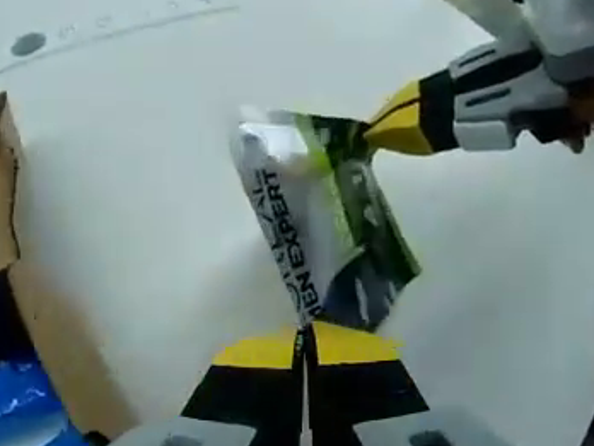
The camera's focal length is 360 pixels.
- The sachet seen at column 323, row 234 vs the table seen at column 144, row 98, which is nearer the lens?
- I'd say the sachet.
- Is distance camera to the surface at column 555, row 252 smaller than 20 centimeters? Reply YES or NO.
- NO
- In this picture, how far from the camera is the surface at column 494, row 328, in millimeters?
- 230 millimeters or so.
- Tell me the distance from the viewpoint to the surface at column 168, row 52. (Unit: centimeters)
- Roughly 29.4 centimeters from the viewpoint.
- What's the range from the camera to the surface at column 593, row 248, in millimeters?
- That's 303 millimeters.
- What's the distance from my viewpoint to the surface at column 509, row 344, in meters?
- It's about 0.226 meters away.
